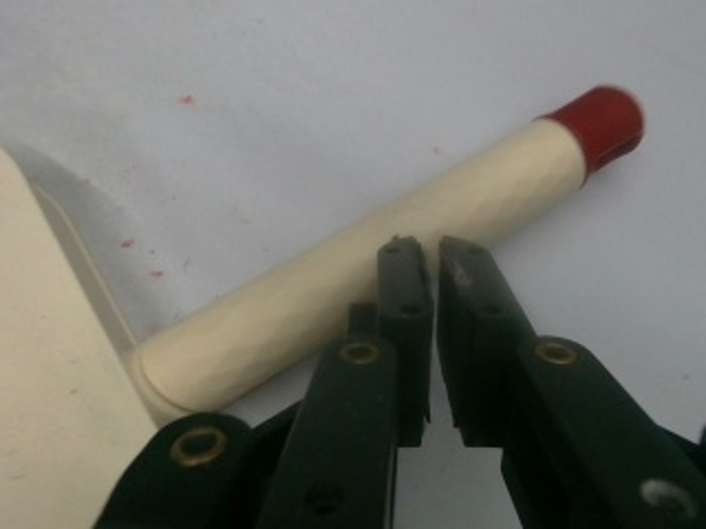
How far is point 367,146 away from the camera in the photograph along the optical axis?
144mm

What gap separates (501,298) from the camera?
0.254 ft

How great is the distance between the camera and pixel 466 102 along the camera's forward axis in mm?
154

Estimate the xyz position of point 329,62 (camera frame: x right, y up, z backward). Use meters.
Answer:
(-0.007, 0.065, -0.154)

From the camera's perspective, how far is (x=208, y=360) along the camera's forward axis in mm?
92

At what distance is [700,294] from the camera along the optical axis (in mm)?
138

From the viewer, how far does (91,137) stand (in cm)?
13.7

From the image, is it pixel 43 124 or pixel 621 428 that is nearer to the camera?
pixel 621 428

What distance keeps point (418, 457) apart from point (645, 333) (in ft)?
0.246

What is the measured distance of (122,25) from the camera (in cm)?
15.2

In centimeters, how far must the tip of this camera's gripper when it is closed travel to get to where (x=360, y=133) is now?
5.9

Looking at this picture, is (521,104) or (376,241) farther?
(521,104)

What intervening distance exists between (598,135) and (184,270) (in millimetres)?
118

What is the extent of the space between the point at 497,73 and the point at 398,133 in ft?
0.147

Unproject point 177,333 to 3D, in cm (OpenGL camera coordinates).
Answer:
(-3.4, -1.4, -9.7)

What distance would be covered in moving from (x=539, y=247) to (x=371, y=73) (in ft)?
0.251

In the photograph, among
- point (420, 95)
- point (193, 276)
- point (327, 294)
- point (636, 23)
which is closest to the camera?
point (327, 294)

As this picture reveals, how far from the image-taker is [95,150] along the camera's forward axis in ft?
0.444

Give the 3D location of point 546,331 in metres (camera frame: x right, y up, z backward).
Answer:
(0.053, -0.019, -0.129)

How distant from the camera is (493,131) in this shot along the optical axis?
0.496ft

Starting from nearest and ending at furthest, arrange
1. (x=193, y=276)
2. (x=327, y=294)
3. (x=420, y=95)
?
1. (x=327, y=294)
2. (x=193, y=276)
3. (x=420, y=95)

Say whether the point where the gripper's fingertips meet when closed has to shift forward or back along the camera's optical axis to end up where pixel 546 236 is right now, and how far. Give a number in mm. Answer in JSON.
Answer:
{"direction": "forward", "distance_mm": 28}

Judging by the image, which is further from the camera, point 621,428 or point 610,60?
point 610,60

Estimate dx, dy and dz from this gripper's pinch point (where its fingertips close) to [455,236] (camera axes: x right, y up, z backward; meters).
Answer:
(0.006, 0.013, 0.004)

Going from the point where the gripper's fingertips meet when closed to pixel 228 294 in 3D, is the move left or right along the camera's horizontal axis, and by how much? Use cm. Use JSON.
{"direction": "left", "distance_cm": 4.7}

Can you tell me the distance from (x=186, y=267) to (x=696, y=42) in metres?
0.203

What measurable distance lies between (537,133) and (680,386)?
8.2cm
